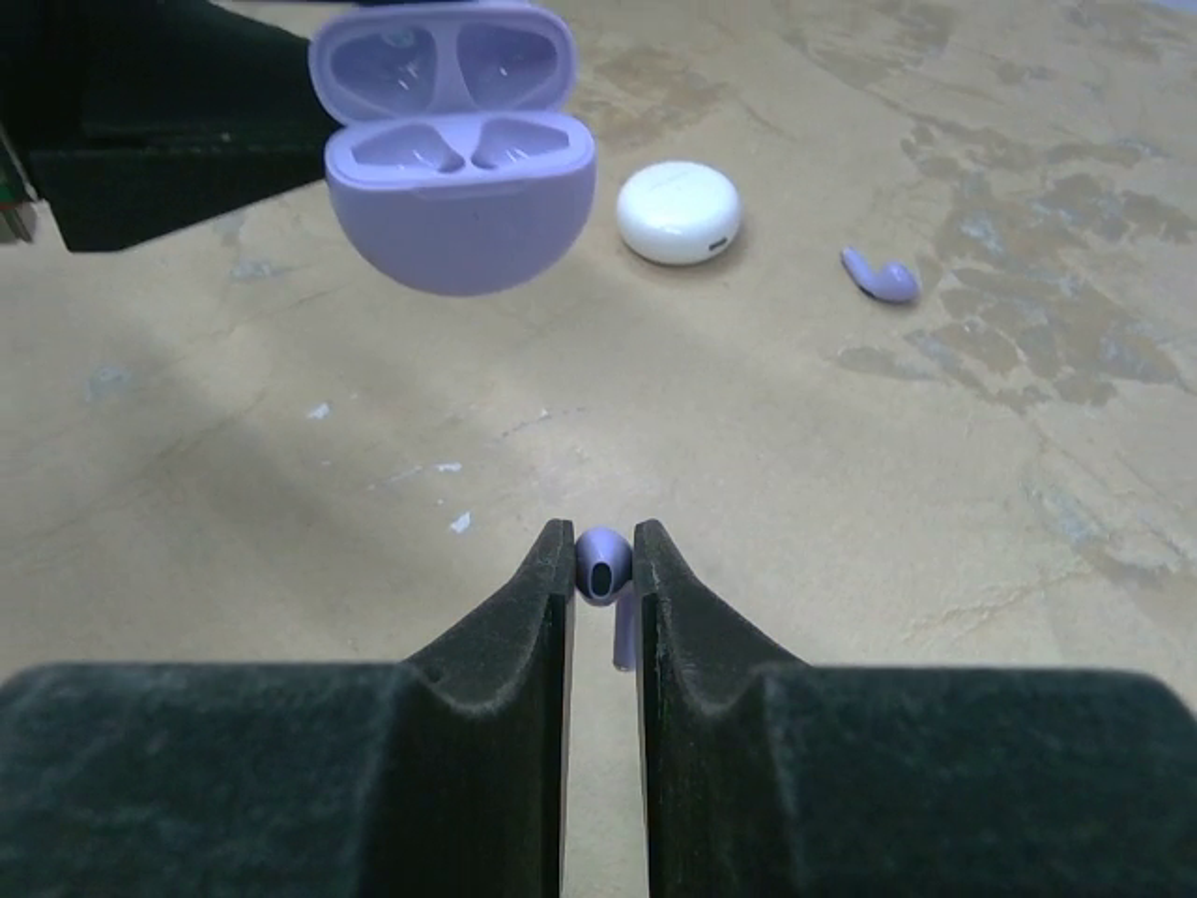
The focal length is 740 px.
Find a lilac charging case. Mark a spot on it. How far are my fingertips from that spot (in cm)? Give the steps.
Where the fingertips would meet: pixel (605, 537), depth ≈ 15.0 cm
Lilac charging case: pixel (459, 173), depth ≈ 12.8 cm
Forward = object depth - fingertip depth = 12.8 - 15.0 = -2.2 cm
Right of the fingertips ≈ -2.5 cm
Down from the fingertips ≈ -6.6 cm
Straight-line distance = √(forward² + right² + down²) = √((-2.2)² + (-2.5)² + (-6.6)²) = 7.4 cm
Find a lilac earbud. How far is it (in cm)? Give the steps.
Pixel: (891, 285)
Opposite edges: (845, 267), (919, 292)
Size in the image = √((919 - 845)² + (292 - 267)²) = 78 px
True size ≈ 3.0 cm
Distance from the camera = focal length · true size / size in the image = 740 · 3.0 / 78 = 28.5 cm
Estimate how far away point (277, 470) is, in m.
0.242
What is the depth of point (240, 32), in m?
0.141
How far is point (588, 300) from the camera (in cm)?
28.2
